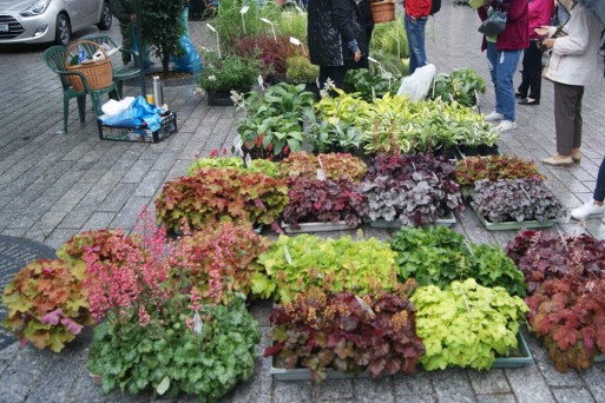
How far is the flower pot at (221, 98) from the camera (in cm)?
796.5
